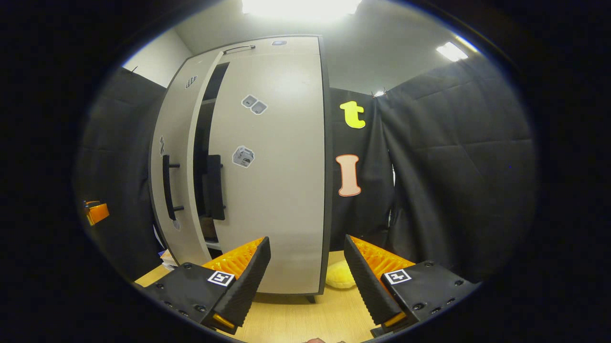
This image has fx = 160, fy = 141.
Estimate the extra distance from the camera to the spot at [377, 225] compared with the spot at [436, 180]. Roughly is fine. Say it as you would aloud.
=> thirty-nine centimetres
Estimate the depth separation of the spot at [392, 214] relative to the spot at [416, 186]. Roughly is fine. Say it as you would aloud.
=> nineteen centimetres
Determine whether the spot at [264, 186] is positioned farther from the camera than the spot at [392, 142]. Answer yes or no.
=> no
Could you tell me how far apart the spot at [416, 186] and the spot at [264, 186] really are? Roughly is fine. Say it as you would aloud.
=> eighty-seven centimetres
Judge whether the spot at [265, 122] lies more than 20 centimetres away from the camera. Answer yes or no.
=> yes
